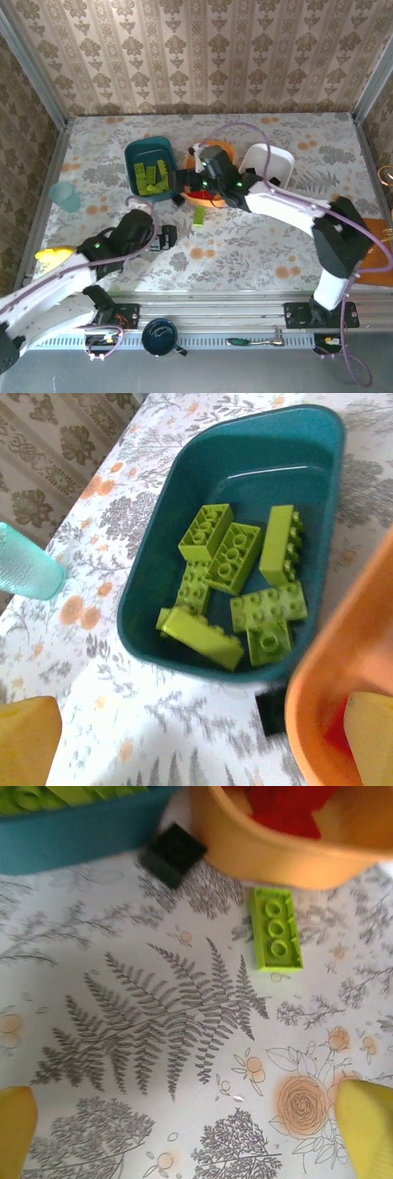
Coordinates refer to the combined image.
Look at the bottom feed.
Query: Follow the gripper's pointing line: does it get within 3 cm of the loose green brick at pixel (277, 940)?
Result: No
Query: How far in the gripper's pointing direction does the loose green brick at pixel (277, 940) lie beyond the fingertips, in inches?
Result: 6.0
